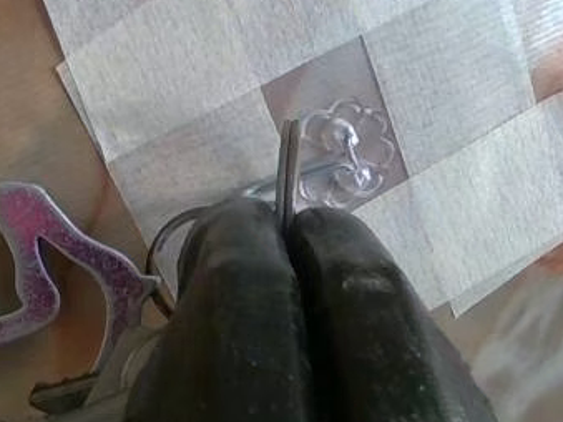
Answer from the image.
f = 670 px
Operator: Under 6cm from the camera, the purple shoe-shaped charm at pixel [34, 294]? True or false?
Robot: False.
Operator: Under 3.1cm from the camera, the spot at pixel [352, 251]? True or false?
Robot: False.
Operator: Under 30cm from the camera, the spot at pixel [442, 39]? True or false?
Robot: True.
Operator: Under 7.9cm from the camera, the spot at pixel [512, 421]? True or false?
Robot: False.
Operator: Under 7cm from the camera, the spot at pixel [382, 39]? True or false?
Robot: False.
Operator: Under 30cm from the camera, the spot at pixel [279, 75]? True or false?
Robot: True.
